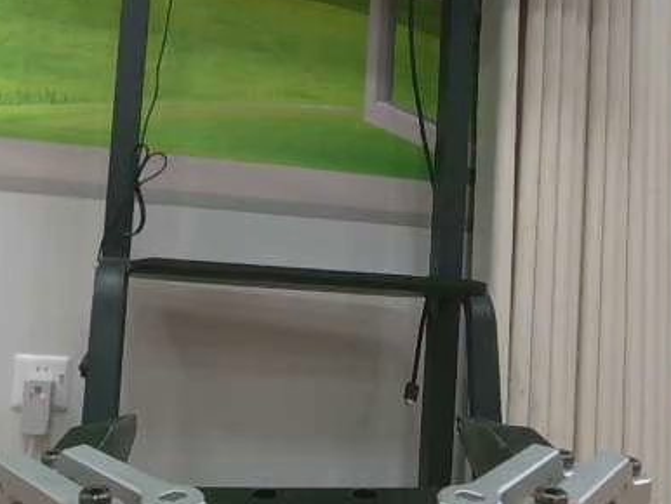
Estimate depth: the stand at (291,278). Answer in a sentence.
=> It's 86.6 cm away.
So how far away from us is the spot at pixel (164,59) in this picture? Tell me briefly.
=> 112.2 cm.
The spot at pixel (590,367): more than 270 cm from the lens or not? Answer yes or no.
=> No.
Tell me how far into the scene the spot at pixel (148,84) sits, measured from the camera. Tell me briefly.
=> Depth: 111.0 cm.
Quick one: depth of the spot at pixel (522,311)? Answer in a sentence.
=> I'd estimate 113.8 cm.
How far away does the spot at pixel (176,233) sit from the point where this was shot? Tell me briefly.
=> About 111.7 cm from the camera.
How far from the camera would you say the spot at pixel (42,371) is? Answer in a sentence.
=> Its depth is about 102.6 cm.
